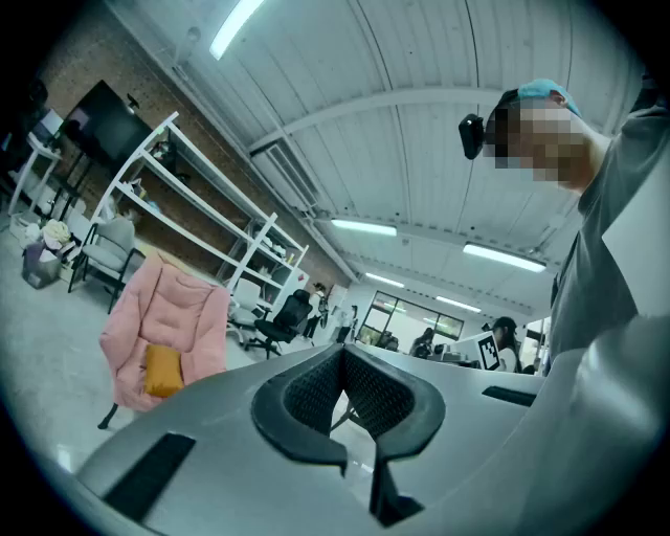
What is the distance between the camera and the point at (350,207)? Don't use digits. two hundred eighty-five centimetres
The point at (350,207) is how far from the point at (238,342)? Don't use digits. two hundred ninety-two centimetres
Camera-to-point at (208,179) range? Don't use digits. one hundred eighty-one centimetres
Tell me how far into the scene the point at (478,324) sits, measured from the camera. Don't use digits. four hundred eight centimetres
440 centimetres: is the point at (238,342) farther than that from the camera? nope
